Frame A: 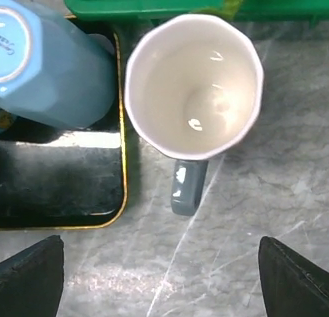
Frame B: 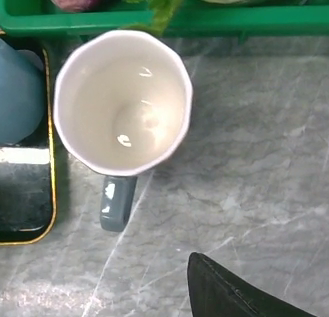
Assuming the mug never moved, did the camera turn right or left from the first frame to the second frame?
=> right
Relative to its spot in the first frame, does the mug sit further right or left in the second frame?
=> left
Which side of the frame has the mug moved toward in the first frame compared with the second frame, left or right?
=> right
